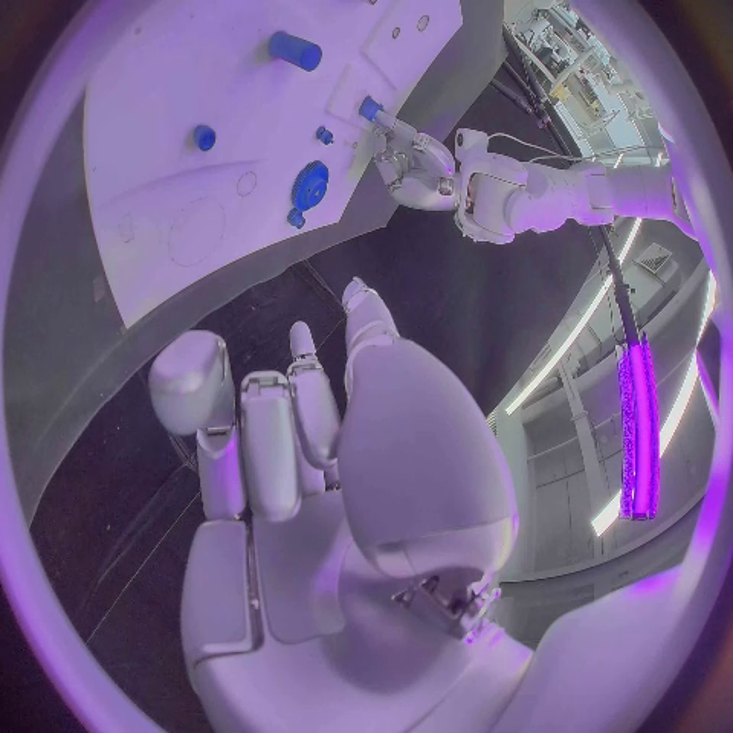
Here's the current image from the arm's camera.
(1) Who's closer to the camera, the spot at pixel column 261, row 235 or the spot at pixel column 280, row 261?
Solution: the spot at pixel column 261, row 235
(2) Using depth, how far is the spot at pixel column 345, row 147 from the spot at pixel column 283, row 257? Report lengths in centimeters.
Solution: 18.0 centimetres
(3) What's the range from the camera to the spot at pixel column 211, row 199? Report lengths in centimeters.
Solution: 13.6 centimetres
